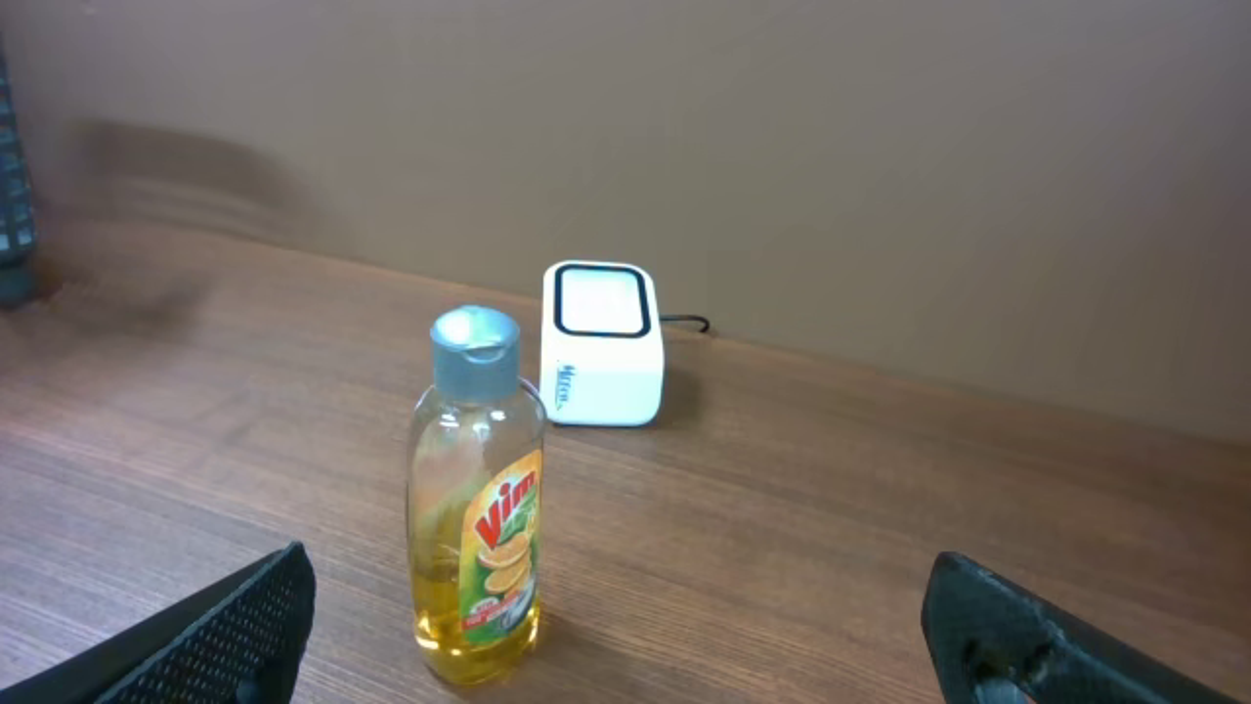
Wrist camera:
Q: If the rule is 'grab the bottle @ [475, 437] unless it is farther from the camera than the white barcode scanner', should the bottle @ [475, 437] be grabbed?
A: yes
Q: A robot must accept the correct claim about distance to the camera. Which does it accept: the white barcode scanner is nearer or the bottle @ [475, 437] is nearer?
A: the bottle is nearer
